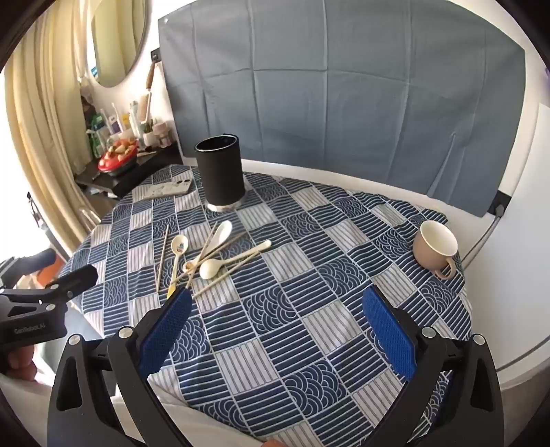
The 3D distance between the spot at (x=361, y=56) and the spot at (x=275, y=349) comes to 62.6 cm.
From the viewpoint of this photo, the spot at (x=275, y=349) is 27.6 cm away.
From the viewpoint of this photo, the spot at (x=261, y=58) is 43.4 cm away.
